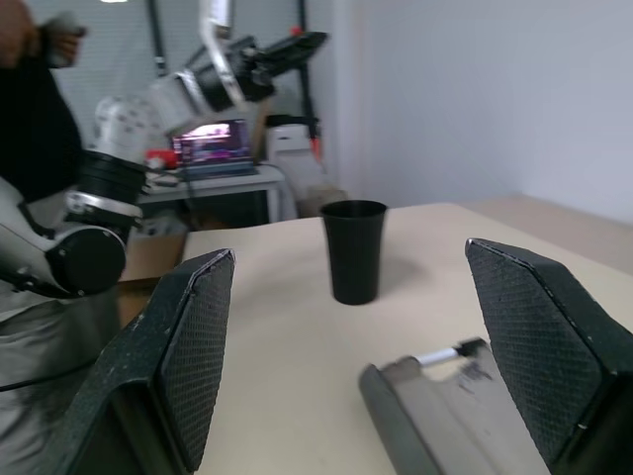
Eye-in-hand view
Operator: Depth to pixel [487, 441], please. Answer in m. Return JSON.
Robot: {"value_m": 0.281}
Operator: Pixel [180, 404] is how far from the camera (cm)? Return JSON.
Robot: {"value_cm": 6.3}
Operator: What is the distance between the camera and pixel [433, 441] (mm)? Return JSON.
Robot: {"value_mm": 275}
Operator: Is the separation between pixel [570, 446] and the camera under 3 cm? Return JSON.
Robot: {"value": false}
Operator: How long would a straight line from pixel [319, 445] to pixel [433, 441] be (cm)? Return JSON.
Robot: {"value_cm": 8.2}
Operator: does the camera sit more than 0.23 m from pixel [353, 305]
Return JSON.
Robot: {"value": true}
